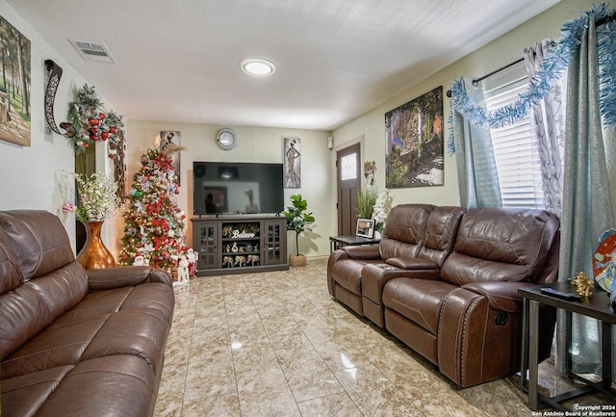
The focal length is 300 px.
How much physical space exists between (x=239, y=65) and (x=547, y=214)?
2928 mm

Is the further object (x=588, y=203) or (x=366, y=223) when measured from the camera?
(x=366, y=223)

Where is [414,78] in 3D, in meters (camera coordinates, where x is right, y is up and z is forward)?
(1.20, 1.47, 3.38)

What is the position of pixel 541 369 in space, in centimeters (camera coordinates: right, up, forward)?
(161, -111, 206)

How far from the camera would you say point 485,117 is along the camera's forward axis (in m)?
2.52

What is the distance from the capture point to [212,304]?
338 centimetres

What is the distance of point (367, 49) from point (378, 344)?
101 inches

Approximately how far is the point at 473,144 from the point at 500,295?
1478 millimetres

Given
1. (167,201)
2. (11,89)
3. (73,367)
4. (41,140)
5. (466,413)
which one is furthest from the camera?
(167,201)

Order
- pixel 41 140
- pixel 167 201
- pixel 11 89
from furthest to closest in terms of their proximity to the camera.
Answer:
1. pixel 167 201
2. pixel 41 140
3. pixel 11 89

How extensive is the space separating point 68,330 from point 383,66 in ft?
10.7

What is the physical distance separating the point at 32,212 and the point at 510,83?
144 inches

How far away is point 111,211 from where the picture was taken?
10.5 ft

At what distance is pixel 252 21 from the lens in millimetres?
2283

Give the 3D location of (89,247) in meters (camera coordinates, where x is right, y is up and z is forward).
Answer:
(-2.25, -0.40, 3.08)

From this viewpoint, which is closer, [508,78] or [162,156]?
[508,78]

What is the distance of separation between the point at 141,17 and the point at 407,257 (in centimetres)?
295

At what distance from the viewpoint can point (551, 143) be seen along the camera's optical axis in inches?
82.4

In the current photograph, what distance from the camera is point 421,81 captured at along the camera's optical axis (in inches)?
135

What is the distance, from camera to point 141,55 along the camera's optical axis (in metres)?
2.79

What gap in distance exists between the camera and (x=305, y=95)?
3912 millimetres

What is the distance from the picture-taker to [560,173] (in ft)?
6.75

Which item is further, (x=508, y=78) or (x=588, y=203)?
(x=508, y=78)
